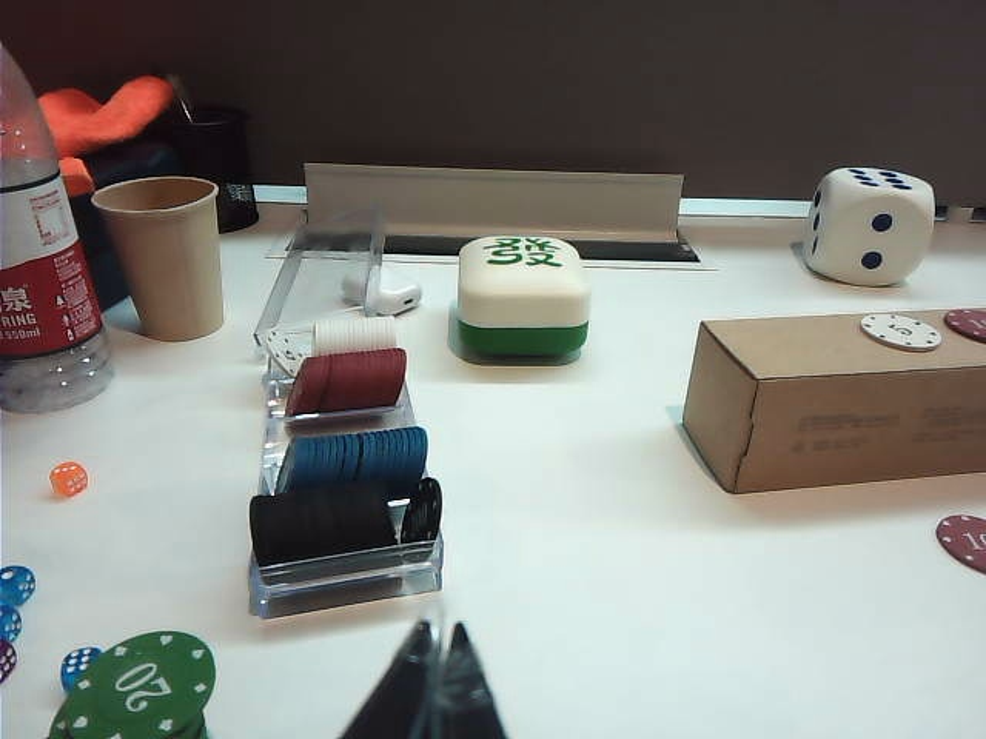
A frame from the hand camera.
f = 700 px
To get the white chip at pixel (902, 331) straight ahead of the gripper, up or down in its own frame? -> down
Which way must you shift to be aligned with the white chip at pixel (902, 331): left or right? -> right
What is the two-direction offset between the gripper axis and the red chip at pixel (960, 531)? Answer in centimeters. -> 22.2 centimeters right, 14.8 centimeters down
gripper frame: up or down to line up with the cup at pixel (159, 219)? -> down
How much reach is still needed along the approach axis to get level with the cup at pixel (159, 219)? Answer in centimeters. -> ~34.6 centimeters
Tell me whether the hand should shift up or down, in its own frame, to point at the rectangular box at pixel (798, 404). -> down
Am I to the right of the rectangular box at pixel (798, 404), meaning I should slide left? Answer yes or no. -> no
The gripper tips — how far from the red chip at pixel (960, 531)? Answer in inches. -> ~12.9 inches
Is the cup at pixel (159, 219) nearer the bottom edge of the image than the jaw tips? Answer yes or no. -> no
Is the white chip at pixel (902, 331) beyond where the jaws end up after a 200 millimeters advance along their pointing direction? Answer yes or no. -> yes
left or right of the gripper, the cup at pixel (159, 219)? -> left
